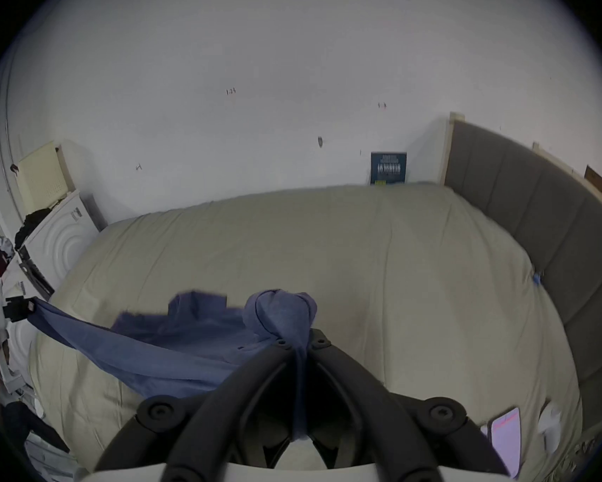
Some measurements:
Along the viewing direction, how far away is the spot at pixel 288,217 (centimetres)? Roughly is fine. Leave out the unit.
66
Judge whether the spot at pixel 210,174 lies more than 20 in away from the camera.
yes
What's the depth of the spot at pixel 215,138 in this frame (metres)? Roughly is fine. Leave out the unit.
0.78
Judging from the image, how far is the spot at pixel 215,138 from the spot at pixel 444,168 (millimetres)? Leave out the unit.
1075
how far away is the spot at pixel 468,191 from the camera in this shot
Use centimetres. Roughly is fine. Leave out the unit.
58
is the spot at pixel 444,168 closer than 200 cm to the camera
yes
